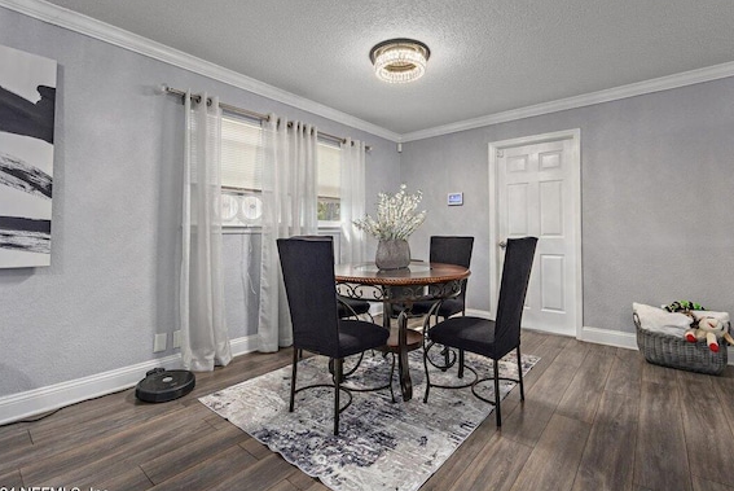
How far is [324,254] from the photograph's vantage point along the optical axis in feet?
6.09

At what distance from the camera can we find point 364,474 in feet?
5.23

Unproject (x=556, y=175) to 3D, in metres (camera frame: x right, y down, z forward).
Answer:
(2.04, -0.76, 3.70)

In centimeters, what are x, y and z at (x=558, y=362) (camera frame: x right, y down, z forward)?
(162, 98, 292)

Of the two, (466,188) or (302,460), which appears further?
(466,188)

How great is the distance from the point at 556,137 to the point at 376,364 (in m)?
2.97

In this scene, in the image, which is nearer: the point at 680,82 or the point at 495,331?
the point at 495,331

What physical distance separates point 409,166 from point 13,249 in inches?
156

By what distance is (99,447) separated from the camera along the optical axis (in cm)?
186

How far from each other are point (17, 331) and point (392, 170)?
12.9 feet

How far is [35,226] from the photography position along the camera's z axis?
215cm

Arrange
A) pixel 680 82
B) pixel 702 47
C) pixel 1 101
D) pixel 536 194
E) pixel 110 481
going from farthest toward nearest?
pixel 536 194
pixel 680 82
pixel 702 47
pixel 1 101
pixel 110 481

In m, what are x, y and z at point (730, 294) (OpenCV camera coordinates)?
(2.98, 0.40, 2.76)

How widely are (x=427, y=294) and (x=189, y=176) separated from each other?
202 cm

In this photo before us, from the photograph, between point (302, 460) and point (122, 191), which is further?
point (122, 191)

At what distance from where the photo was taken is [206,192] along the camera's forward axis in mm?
2822

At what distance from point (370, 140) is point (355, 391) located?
3135 mm

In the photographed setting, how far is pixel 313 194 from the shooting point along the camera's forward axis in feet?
11.9

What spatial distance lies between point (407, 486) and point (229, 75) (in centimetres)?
320

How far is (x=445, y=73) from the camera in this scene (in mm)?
2995

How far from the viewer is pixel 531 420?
2009 mm

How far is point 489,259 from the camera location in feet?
13.6

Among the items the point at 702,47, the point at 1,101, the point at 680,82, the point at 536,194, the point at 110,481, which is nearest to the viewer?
the point at 110,481
